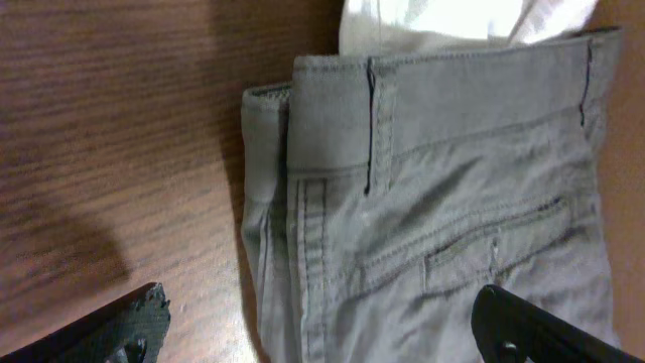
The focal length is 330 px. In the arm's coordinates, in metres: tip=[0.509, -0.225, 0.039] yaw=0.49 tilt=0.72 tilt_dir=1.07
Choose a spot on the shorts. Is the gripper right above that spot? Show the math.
Shorts: pixel (421, 188)
Spot straight below the gripper: (265, 269)
Gap right in the image: about 0.068 m
Gap up in the image: about 0.030 m
Image right, in the arm's axes = (cos(yaw), sin(yaw)) = (cos(0.49), sin(0.49)) = (0.882, 0.471)
Image up, in the arm's axes = (-sin(yaw), cos(yaw)) = (-0.471, 0.882)
Move = gap right * image right + gap up * image up = 0.068 * (0.882, 0.471) + 0.030 * (-0.471, 0.882) = (0.046, 0.058) m
New position = tip + move = (0.509, -0.225) + (0.046, 0.058) = (0.555, -0.167) m
Length of the move = sqrt(0.046^2 + 0.058^2) = 0.074 m
Lined up (within 0.02 m)? 0.074 >= 0.02, so no
